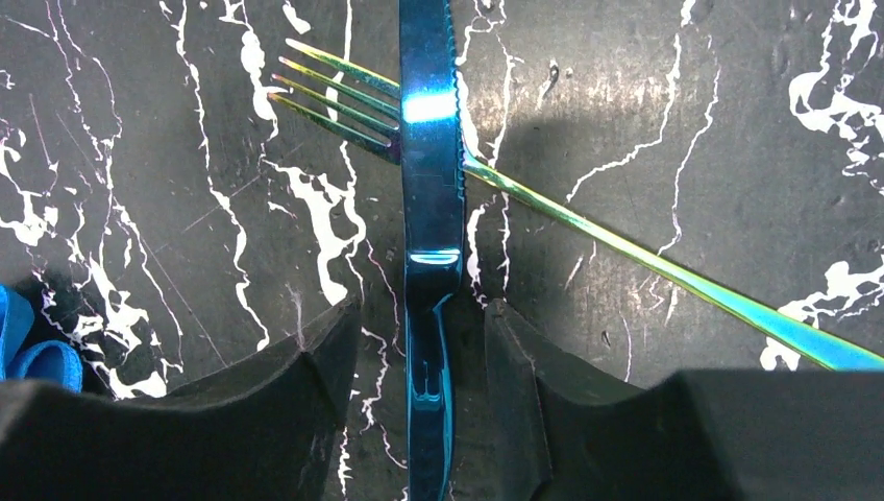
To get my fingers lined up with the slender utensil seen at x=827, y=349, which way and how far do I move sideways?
right: 12.9 cm
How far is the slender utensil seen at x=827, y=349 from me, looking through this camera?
14.1 cm
